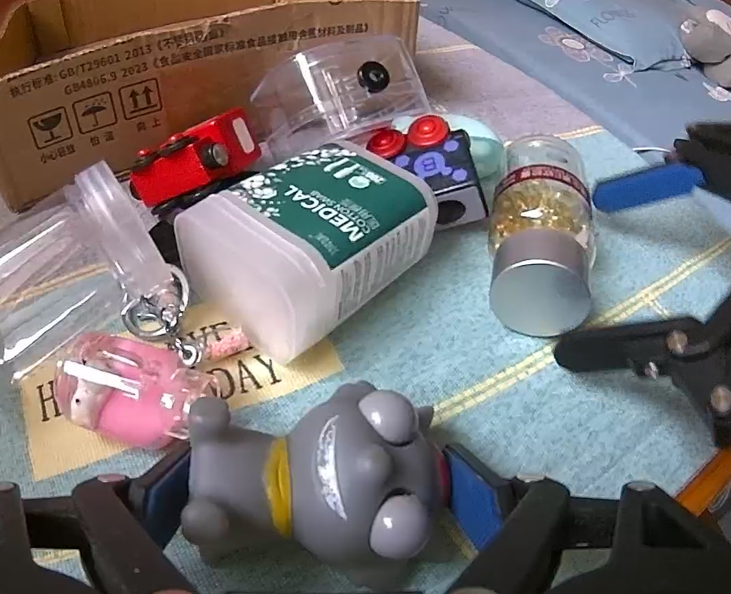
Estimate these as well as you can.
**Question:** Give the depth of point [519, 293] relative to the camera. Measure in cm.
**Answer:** Approximately 18.3 centimeters.

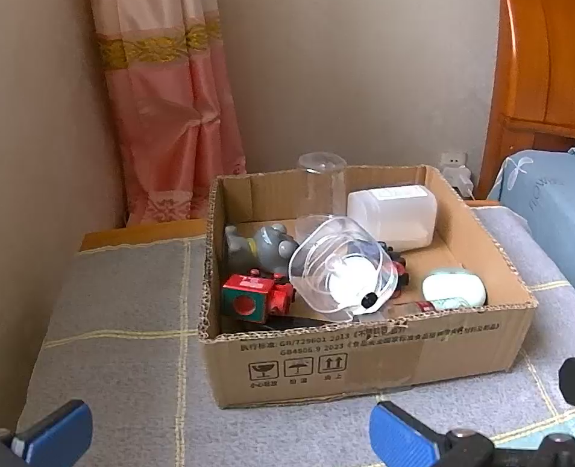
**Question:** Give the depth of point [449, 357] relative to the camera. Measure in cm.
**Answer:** Approximately 31.0 centimeters.

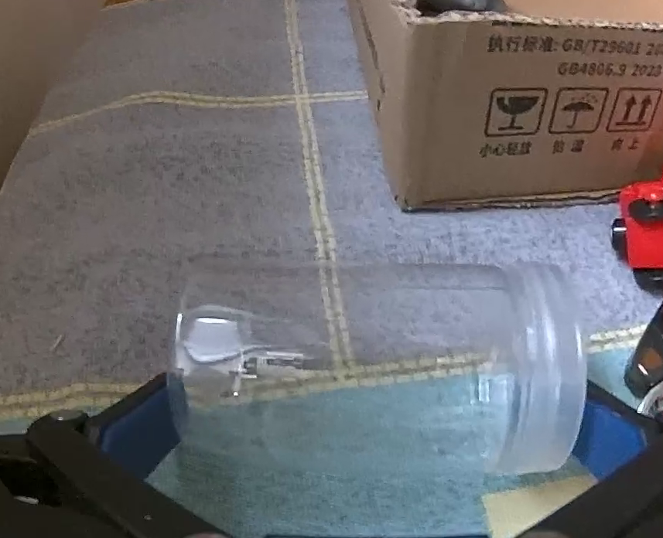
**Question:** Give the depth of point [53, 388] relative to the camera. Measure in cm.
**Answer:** Approximately 15.9 centimeters.

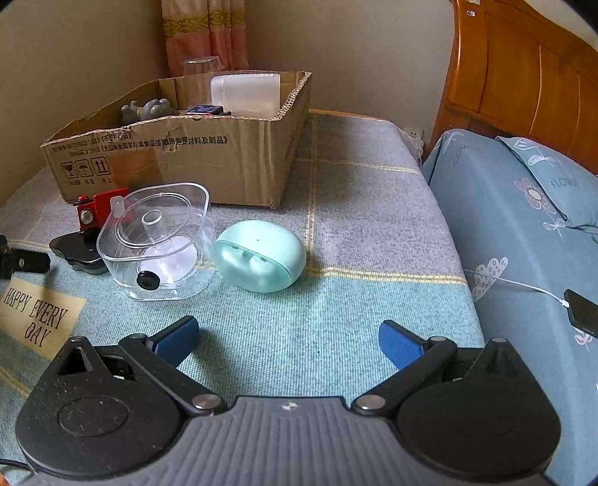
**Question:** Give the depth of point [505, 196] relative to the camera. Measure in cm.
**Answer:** Approximately 47.4 centimeters.

